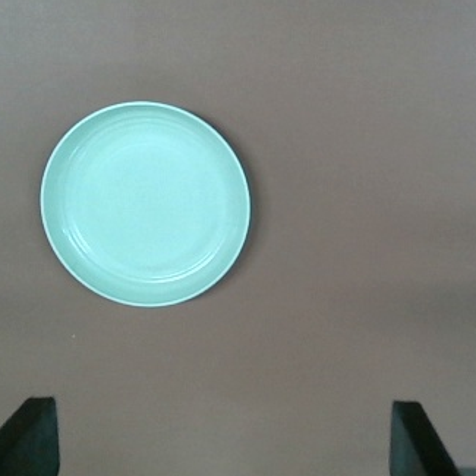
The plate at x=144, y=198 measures 7.8 inches across.
